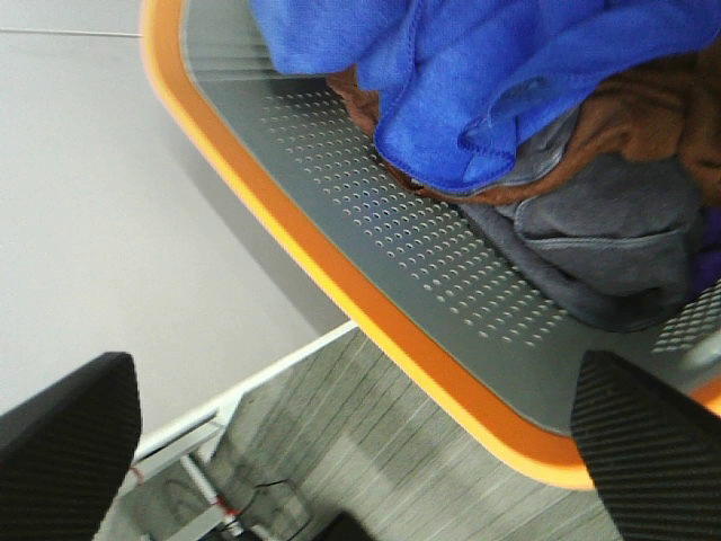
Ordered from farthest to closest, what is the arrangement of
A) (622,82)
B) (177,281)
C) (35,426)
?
(177,281) > (622,82) > (35,426)

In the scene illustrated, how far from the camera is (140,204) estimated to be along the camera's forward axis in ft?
1.581

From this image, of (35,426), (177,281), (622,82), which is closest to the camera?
(35,426)

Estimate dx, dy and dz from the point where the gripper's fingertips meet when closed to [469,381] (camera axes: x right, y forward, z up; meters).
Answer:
(0.058, 0.171, -0.039)

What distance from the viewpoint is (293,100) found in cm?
44.9

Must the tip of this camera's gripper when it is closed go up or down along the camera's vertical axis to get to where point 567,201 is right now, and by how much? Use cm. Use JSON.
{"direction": "up", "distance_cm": 6.0}

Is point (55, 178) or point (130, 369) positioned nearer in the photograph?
point (130, 369)

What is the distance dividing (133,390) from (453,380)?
0.200 metres

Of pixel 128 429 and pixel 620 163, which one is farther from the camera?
pixel 620 163

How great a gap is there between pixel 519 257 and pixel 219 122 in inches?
9.06

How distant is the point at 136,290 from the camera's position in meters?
0.431

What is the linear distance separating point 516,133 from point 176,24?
0.240 m

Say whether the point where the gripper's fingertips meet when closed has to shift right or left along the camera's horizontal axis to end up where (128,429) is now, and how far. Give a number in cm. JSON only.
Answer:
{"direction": "left", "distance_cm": 4.7}

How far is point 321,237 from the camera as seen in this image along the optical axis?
13.49 inches

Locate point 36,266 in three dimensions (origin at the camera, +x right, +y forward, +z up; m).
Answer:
(-0.232, 0.404, -0.015)

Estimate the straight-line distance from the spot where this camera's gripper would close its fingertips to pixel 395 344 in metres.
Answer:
0.173

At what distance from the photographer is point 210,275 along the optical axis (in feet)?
1.545

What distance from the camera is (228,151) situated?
1.208ft

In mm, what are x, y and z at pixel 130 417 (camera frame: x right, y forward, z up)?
(-47, 115, -35)

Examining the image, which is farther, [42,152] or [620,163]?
[42,152]

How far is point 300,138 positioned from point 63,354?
0.222 m

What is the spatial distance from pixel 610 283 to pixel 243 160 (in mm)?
251

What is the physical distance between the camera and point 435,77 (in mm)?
346

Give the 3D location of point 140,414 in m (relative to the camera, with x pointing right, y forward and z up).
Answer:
(-0.047, 0.121, -0.036)

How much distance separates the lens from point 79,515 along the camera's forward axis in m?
0.097

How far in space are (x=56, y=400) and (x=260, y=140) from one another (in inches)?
12.46

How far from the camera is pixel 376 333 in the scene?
0.296m
